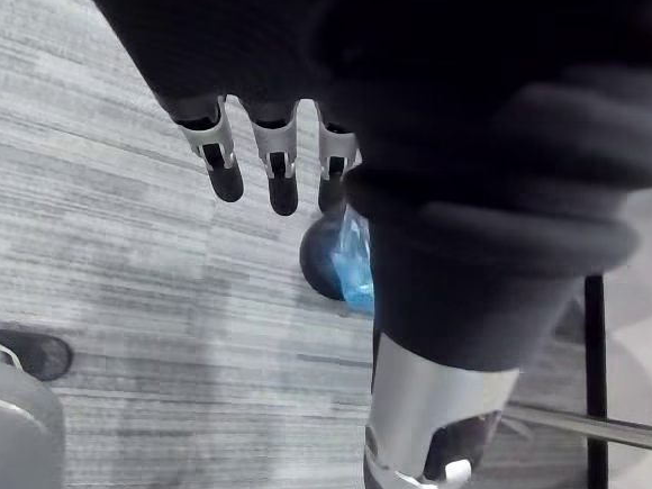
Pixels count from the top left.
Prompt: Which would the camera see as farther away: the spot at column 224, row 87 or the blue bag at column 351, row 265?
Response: blue bag at column 351, row 265

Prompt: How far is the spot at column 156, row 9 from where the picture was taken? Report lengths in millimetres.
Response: 70

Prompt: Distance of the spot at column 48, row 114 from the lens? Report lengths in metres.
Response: 0.505

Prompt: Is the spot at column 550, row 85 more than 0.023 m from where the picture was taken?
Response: Yes.

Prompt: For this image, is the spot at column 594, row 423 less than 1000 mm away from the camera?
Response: Yes.

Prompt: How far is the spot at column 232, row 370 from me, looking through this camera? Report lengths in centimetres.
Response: 54.4

